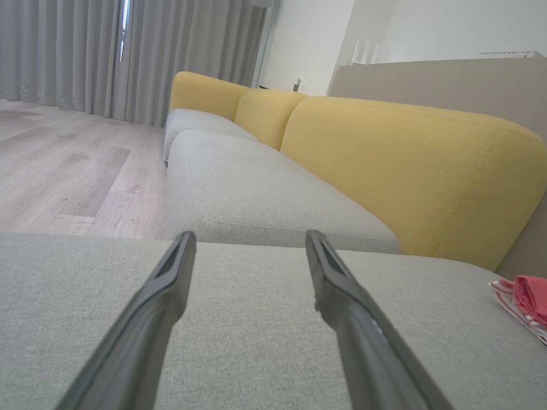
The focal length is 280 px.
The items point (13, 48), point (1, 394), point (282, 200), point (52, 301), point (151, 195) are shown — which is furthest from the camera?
point (13, 48)

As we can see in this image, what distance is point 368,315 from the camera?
2.80 inches

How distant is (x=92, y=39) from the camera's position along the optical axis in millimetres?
2782

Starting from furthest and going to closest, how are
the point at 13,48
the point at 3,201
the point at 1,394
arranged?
1. the point at 13,48
2. the point at 3,201
3. the point at 1,394

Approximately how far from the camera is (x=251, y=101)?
2.248m

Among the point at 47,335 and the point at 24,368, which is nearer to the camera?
the point at 24,368

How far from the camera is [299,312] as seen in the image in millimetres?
270

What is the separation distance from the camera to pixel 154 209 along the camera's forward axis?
124.0 cm

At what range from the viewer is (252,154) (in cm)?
107.6

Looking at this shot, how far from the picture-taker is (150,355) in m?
0.060

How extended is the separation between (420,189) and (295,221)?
380 mm

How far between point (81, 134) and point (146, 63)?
1378 mm

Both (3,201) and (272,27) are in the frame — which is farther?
(272,27)

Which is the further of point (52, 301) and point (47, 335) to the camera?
point (52, 301)

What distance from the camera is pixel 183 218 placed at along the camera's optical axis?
0.581m

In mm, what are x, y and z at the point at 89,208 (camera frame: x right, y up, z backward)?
(-758, -14, -1079)

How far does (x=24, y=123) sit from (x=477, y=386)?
2892mm

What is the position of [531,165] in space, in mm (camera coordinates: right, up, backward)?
(608, 93, -689)

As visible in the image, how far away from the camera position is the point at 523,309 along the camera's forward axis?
0.380 m

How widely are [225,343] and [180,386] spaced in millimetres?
48

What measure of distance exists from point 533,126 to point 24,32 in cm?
396.9

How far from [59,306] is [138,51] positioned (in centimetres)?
354.9

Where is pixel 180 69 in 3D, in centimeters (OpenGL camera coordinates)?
(-107.5, 157.0, -317.0)
